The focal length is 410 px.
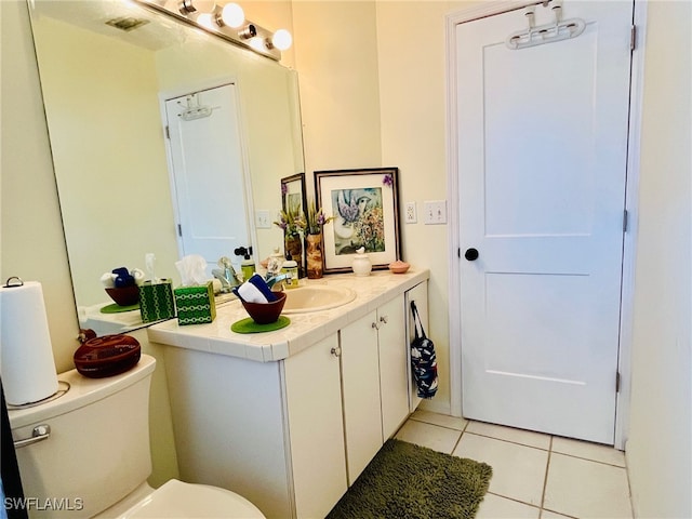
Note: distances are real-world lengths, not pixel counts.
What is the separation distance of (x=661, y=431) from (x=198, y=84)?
2.04 m

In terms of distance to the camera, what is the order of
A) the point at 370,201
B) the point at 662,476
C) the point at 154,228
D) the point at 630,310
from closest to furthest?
1. the point at 662,476
2. the point at 154,228
3. the point at 630,310
4. the point at 370,201

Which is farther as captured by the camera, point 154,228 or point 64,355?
point 154,228

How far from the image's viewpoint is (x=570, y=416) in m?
2.09

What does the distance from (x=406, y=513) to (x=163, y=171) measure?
1.64 meters

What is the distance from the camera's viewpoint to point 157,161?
153cm

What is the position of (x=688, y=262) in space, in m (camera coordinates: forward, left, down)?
(1.01, -0.84, 0.01)

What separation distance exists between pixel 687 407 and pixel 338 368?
3.32 feet

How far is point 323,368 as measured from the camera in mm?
1454

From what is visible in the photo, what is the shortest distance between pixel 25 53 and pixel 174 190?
1.94ft

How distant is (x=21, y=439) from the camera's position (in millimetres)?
999

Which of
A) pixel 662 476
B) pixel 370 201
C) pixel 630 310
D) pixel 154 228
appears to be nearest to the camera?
pixel 662 476

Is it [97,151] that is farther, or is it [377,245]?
[377,245]

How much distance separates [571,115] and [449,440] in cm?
170

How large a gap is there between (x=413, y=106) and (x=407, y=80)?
5.7 inches

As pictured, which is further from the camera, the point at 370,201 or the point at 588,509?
the point at 370,201

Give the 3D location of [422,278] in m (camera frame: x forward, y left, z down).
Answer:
(2.25, -0.41, 0.10)

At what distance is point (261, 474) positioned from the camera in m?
1.35

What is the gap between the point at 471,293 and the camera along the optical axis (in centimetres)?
222

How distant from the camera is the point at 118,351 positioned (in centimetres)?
122

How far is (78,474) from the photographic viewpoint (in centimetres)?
109

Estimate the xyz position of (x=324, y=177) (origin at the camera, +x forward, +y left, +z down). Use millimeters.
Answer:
(2293, 117, -453)

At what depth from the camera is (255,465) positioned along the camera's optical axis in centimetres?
137
